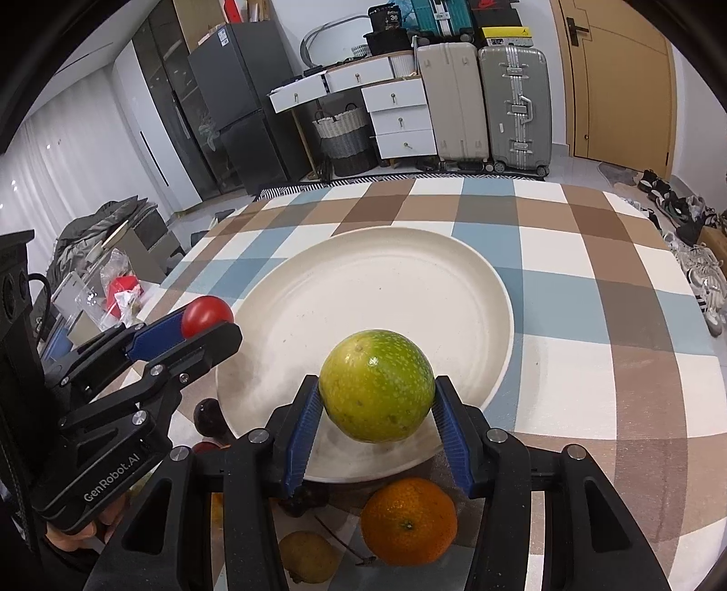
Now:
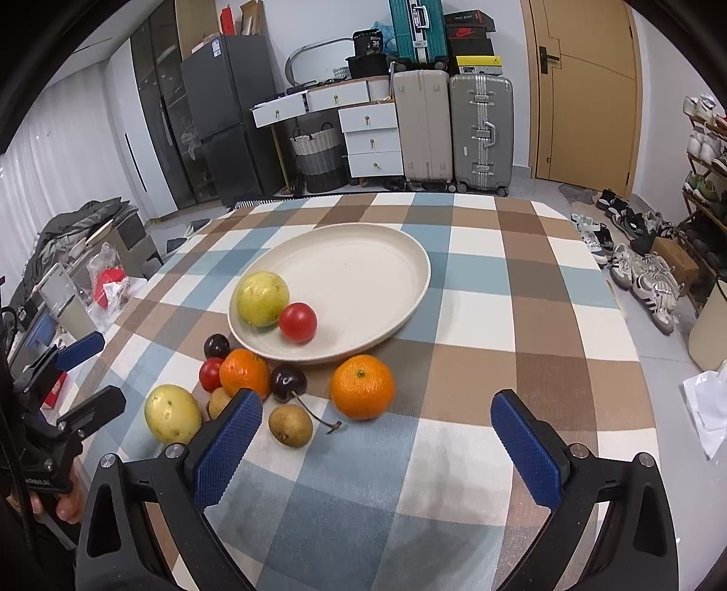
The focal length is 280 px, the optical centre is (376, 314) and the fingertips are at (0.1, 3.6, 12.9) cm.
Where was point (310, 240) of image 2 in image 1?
[333, 251]
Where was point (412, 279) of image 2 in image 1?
[481, 318]
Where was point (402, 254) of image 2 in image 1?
[460, 274]
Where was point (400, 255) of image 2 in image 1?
[458, 276]
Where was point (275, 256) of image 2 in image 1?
[289, 272]
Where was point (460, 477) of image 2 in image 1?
out of view
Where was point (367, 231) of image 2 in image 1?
[409, 238]
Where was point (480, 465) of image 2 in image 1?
out of view
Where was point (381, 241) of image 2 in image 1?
[428, 253]
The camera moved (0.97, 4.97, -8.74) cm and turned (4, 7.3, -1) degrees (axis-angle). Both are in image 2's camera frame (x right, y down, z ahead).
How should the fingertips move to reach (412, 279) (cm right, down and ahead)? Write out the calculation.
Match in image 1: (481, 318)
Lens distortion: small
Corrected for the turn = (481, 318) rotated by (-4, -7.3, 1) degrees = (442, 339)
Disparity in y = 339 − 279 = 60 px
Pixels from centre = 339 − 314 = 25 px
Depth = (focal length × move down − pixels from centre × move ahead) ÷ disparity = (280 × 4.97 − 25 × (-8.74)) ÷ 60 = (1391.6 − (-218.5)) ÷ 60 = 1610.1 ÷ 60 = 26.8 cm
Right of the camera = (x − centre x) × depth ÷ focal length = (412 − 376) × 26.8 ÷ 280 = 3.4 cm
Down from the camera = (y − centre y) × depth ÷ focal length = (279 − 314) × 26.8 ÷ 280 = -3.4 cm
From the fingertips = (right, down, depth) − fingertips = (3.4, -3.4, 26.8) − (0.1, 3.6, 12.9) = (3.3, -7.0, 13.9) cm
Between the fingers? no
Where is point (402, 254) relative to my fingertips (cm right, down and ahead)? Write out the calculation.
Match in image 1: (460, 274)
Lens distortion: small
Corrected for the turn = (460, 274) rotated by (-4, -7.3, 1) degrees = (422, 296)
Disparity in y = 296 − 254 = 42 px
Pixels from centre = 296 − 314 = -18 px
Depth = (focal length × move down − pixels from centre × move ahead) ÷ disparity = (280 × 4.97 − (-18) × (-8.74)) ÷ 42 = (1391.6 − 157.32) ÷ 42 = 1234.28 ÷ 42 = 29.4 cm
Right of the camera = (x − centre x) × depth ÷ focal length = (402 − 376) × 29.4 ÷ 280 = 2.7 cm
Down from the camera = (y − centre y) × depth ÷ focal length = (254 − 314) × 29.4 ÷ 280 = -6.3 cm
From the fingertips = (right, down, depth) − fingertips = (2.7, -6.3, 29.4) − (0.1, 3.6, 12.9) = (2.6, -9.9, 16.5) cm
Between the fingers? no
